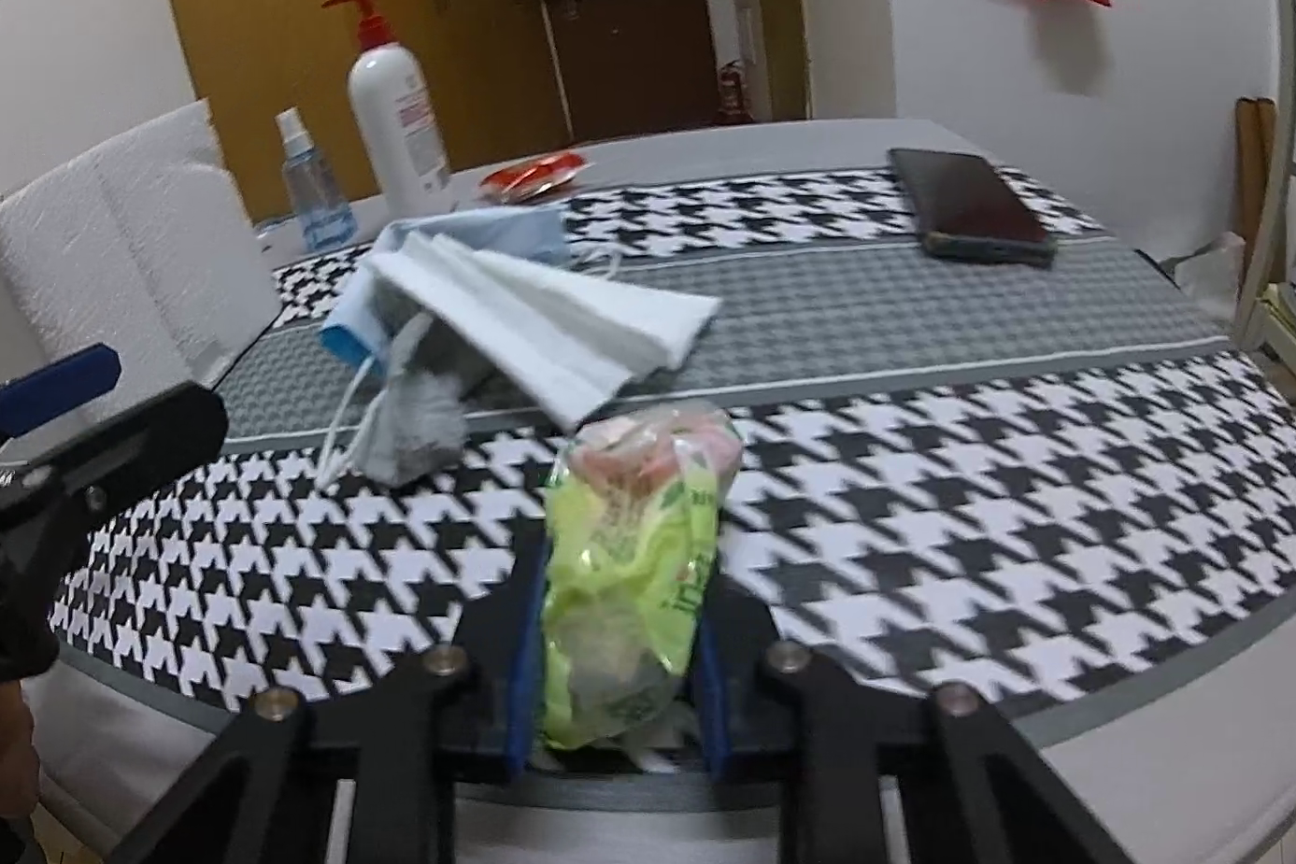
Which of the dark phone or the green plastic packet at (636, 493) does not have the other one to its right, from the camera's view? -> the dark phone
If the aim is to nudge the dark phone so it ends up further from the green plastic packet at (636, 493), should the gripper contact the dark phone on its left or right side from the camera's perspective? -> left
Scanning this photo from bottom to top, which do you reach first, the green plastic packet at (636, 493) or the dark phone? -> the green plastic packet
